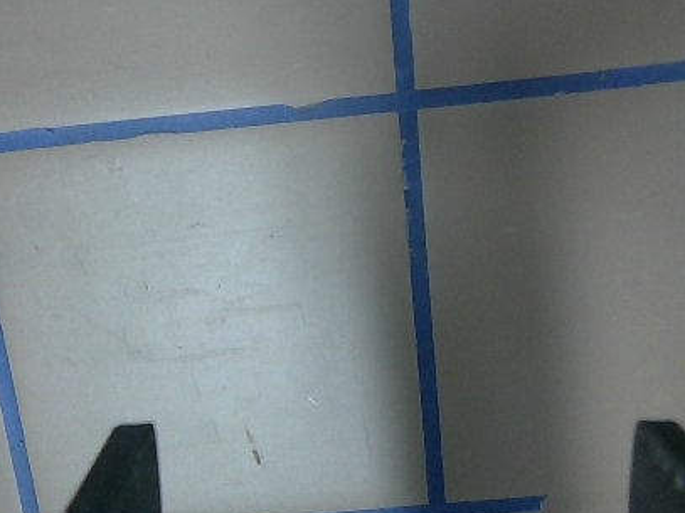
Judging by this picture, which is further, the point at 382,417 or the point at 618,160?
the point at 382,417

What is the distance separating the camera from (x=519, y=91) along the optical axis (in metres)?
0.407

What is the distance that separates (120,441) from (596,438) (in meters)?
0.374

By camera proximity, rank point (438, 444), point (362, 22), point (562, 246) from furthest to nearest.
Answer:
point (438, 444)
point (562, 246)
point (362, 22)

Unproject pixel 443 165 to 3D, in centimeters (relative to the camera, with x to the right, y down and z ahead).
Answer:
(5.3, -4.8, 41.6)

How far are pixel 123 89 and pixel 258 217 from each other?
9.6 cm

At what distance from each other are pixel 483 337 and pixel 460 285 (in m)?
0.033

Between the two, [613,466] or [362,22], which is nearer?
[362,22]

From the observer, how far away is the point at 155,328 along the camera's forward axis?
1.439 ft

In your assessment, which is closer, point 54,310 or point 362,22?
point 362,22

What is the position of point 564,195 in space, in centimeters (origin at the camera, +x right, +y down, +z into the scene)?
(11.8, -3.2, 41.9)

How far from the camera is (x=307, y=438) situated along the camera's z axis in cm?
45.3

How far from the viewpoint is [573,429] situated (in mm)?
450

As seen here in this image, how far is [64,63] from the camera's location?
405 mm

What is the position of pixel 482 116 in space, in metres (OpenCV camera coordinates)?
(0.073, -0.073, 0.410)

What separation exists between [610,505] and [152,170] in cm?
32.3

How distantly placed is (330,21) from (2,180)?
194 mm

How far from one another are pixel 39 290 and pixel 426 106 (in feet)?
0.765

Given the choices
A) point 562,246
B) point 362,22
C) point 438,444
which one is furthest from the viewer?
point 438,444

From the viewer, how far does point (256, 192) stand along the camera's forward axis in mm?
421

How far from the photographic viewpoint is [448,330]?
0.437 m

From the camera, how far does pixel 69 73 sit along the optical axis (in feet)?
1.333

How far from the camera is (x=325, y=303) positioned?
17.11 inches
